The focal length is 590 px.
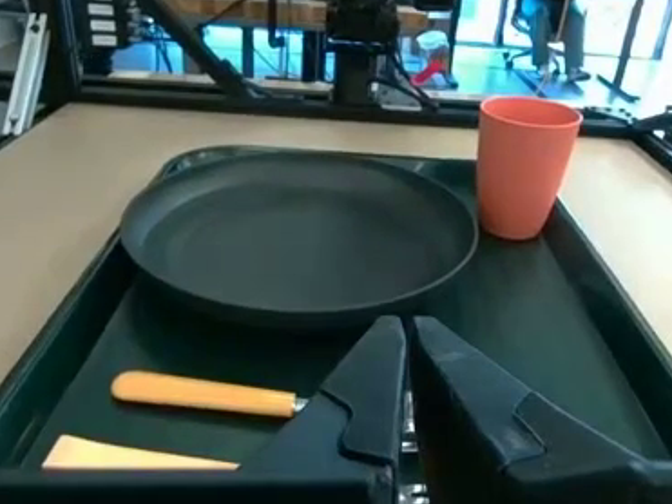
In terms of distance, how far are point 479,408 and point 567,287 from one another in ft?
1.27

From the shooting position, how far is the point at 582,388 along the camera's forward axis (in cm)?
33.6

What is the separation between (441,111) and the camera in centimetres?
77.2

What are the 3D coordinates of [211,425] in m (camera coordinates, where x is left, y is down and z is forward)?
(0.062, 0.087, 0.300)

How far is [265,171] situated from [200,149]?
104 mm

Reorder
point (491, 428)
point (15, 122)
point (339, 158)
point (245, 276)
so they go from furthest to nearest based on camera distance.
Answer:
point (15, 122)
point (339, 158)
point (245, 276)
point (491, 428)

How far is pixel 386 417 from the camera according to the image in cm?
6.9

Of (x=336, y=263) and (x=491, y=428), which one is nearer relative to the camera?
(x=491, y=428)

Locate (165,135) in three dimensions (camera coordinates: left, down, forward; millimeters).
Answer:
(189, -130, 671)

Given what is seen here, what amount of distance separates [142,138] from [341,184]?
0.26 meters

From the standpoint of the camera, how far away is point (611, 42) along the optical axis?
424.9 cm

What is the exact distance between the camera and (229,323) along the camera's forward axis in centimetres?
37.2

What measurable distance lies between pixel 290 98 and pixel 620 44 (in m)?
4.29

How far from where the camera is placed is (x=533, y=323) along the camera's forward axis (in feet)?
1.28

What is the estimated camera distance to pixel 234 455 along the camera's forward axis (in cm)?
28.4

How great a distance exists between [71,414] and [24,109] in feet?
1.59

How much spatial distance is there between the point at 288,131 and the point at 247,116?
0.07m

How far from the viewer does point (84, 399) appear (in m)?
0.31

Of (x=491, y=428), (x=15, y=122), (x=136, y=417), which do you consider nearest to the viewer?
(x=491, y=428)

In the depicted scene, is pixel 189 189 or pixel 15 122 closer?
pixel 189 189

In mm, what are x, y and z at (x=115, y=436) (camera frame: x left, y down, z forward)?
(107, 89, 293)

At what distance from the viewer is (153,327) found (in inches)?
14.46

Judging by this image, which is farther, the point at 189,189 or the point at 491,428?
the point at 189,189
